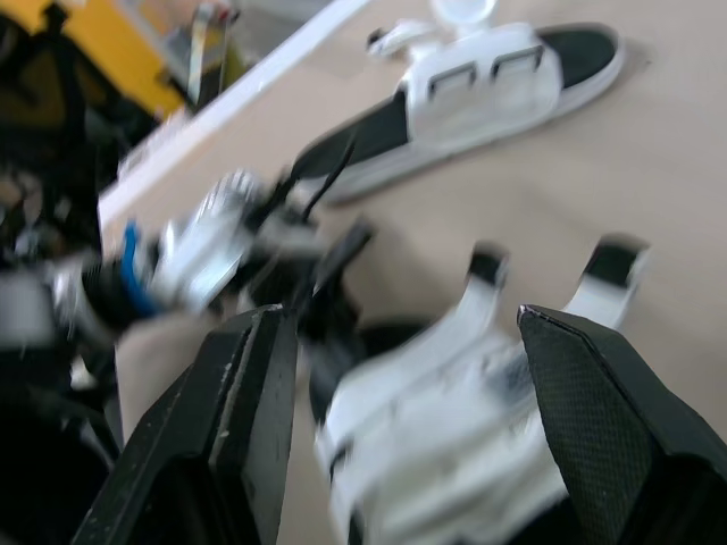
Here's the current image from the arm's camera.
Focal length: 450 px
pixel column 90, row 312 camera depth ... 12.1 inches
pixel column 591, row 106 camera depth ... 11.2 inches
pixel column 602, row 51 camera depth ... 11.8 inches
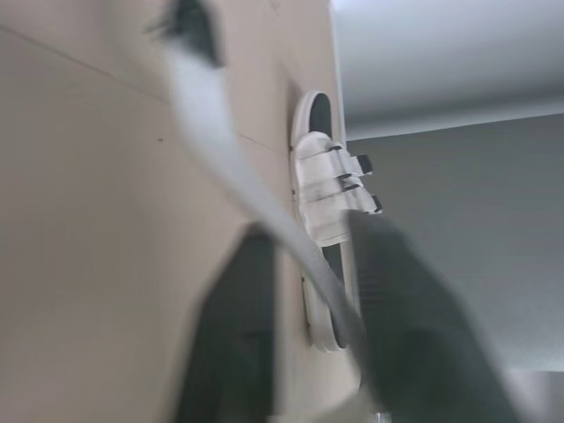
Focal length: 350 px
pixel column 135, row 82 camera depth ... 5.2 inches
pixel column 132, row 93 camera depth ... 5.1 inches
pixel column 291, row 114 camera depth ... 13.9 inches
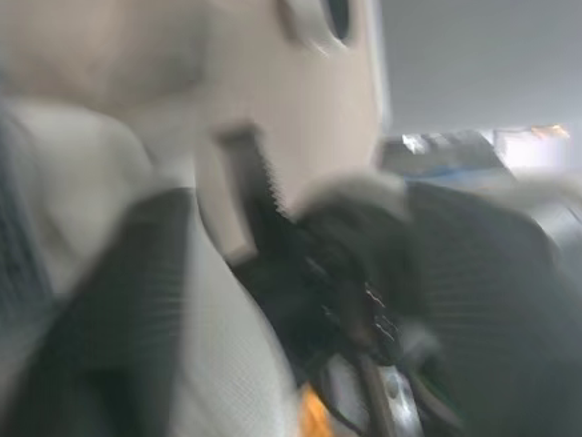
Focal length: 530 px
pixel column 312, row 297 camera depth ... 6.4 inches
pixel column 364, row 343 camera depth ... 6.2 inches
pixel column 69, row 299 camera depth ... 2.9 inches
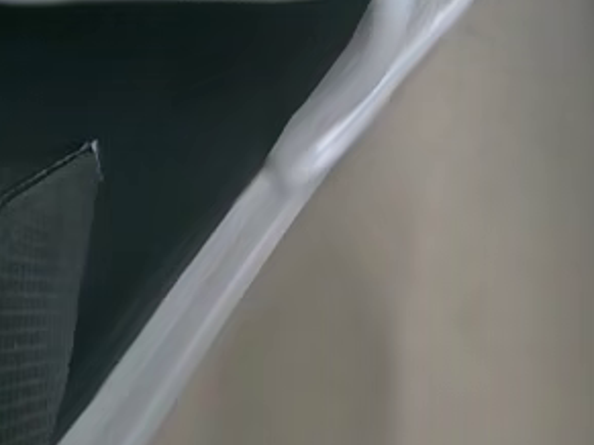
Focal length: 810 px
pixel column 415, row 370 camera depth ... 5.1 inches
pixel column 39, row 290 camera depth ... 3.2 inches
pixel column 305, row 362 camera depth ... 5.0 inches
